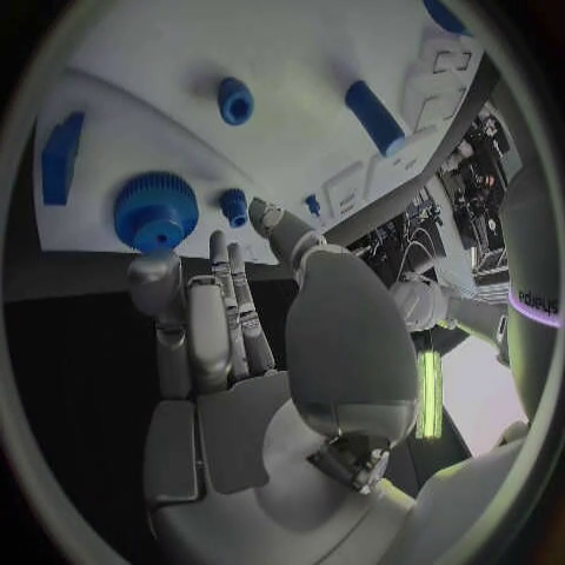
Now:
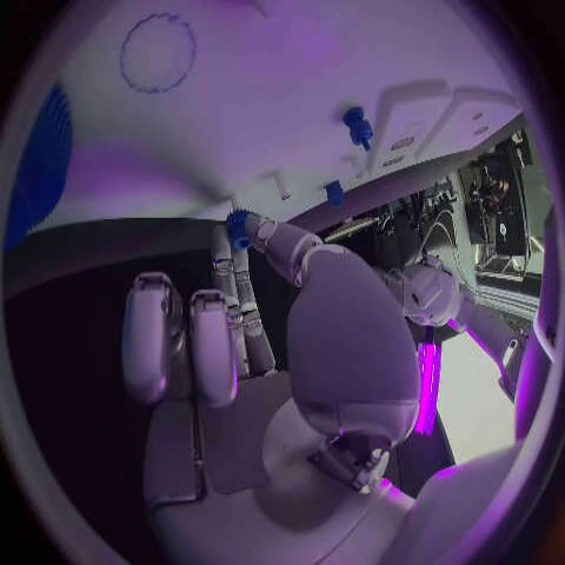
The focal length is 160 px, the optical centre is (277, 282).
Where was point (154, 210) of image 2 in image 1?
[205, 255]
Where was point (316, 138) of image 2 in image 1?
[291, 213]
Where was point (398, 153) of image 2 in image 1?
[349, 203]
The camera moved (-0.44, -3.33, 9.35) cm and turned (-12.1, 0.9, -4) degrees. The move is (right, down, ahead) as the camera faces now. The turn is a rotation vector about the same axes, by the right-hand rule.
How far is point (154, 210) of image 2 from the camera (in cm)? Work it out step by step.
In image 1: (205, 255)
Lens distortion: too large to triangulate
Depth by eye ≈ 9.3 cm
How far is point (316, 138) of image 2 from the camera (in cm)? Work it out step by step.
In image 1: (291, 213)
Lens distortion: too large to triangulate
Depth by eye ≈ 9.4 cm
